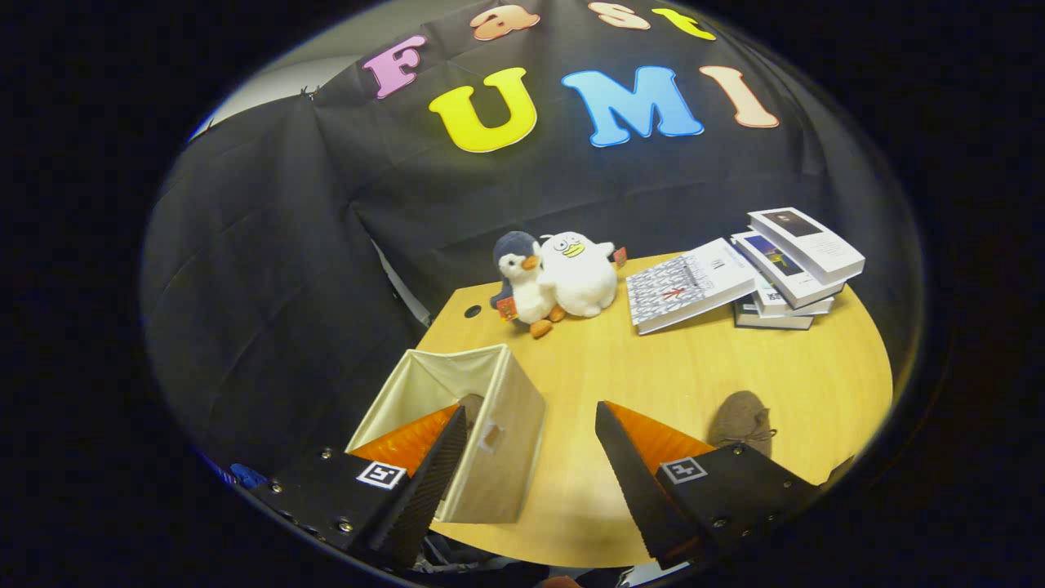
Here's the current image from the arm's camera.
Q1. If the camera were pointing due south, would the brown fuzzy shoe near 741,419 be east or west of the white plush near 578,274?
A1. west

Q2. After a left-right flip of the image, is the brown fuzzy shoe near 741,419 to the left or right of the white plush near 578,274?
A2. left

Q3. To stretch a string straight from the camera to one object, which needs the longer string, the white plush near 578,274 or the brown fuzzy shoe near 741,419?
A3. the white plush

